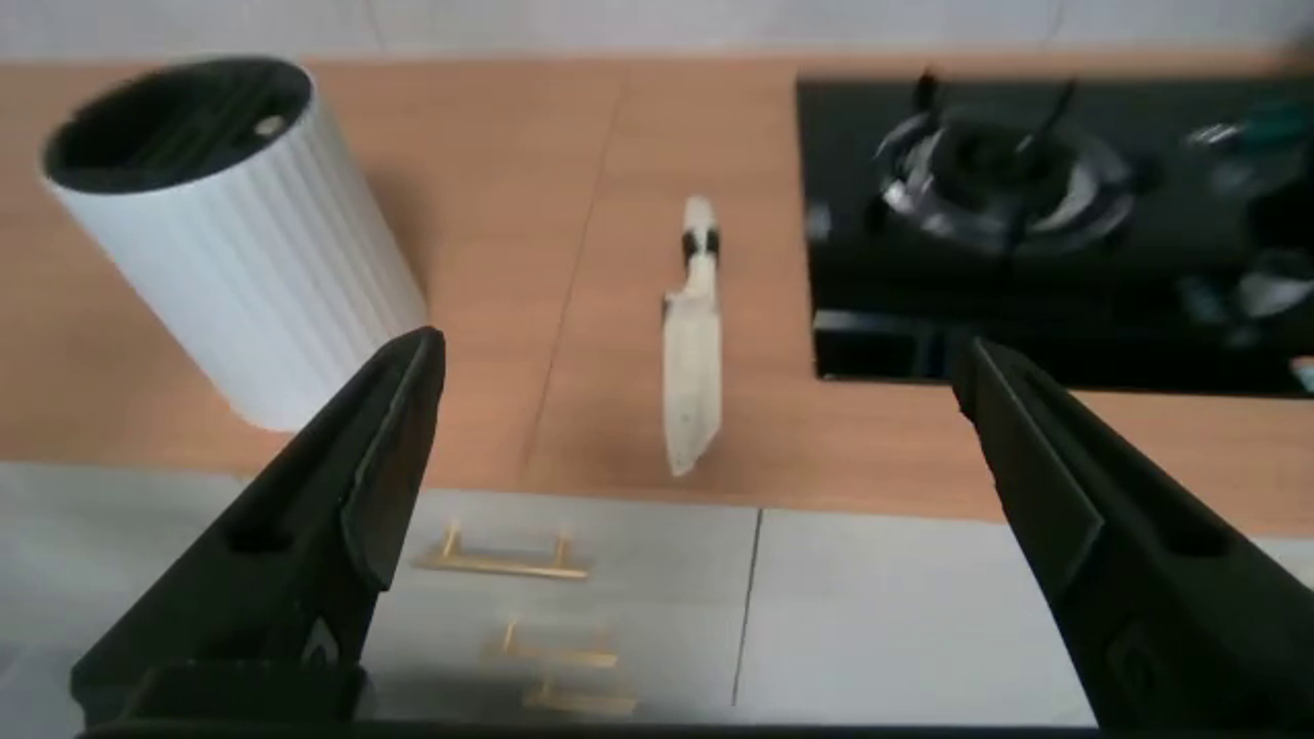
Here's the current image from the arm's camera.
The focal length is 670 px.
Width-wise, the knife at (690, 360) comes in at 1.7 in.
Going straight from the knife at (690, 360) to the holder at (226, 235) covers 11.4 in.
